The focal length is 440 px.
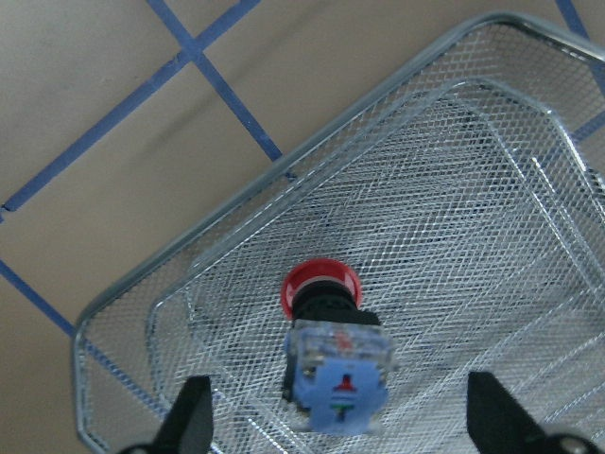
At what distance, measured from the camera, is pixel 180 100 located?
328mm

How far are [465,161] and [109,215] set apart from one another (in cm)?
28.5

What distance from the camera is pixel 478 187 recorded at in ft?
1.132

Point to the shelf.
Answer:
(284, 175)

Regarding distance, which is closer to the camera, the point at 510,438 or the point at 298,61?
the point at 510,438

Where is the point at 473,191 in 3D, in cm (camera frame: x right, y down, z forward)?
(13.2, -2.8, 34.5)

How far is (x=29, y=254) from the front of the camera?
36.1 cm

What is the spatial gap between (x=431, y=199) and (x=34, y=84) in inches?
12.18

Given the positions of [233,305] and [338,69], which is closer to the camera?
[338,69]

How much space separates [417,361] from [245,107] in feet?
0.824

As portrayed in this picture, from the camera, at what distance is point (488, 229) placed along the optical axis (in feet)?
1.155

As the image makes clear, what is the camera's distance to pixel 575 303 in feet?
1.213

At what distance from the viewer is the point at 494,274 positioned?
1.181 feet

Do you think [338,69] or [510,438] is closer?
[510,438]

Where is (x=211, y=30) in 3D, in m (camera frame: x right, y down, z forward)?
(-0.067, -0.140, 0.314)

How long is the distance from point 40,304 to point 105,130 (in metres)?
0.164

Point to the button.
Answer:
(326,332)

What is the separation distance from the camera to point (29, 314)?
1.239 feet

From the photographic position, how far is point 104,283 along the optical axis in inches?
14.62
